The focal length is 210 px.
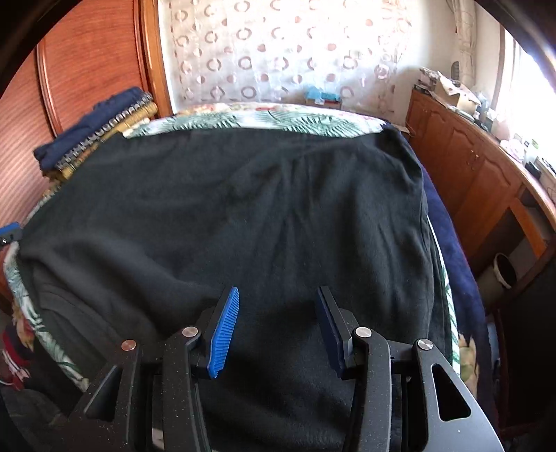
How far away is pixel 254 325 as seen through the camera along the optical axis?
0.390 feet

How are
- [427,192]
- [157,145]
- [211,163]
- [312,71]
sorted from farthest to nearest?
[312,71] → [427,192] → [157,145] → [211,163]

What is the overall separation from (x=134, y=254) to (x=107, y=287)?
35 millimetres

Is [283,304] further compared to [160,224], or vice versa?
[160,224]

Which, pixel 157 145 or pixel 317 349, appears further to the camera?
pixel 157 145

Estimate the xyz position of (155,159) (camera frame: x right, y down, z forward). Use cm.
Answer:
(-16.5, -10.5, 24.8)

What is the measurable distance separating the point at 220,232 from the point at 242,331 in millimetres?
74

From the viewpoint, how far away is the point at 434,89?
3.474ft

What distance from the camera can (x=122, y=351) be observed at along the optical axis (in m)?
0.06

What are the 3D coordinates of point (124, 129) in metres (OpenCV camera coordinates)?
(-0.323, -0.226, 0.333)

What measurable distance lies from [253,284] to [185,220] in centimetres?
8.1

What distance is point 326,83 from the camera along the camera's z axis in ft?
5.07

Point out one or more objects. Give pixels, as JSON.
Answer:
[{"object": "wooden cabinet", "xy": [469, 174]}]

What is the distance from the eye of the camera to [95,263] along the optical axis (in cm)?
14.0

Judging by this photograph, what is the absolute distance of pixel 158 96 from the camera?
1.64m

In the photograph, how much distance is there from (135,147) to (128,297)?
28.5 centimetres

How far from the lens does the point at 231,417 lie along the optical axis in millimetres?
83

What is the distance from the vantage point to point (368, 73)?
1.38m
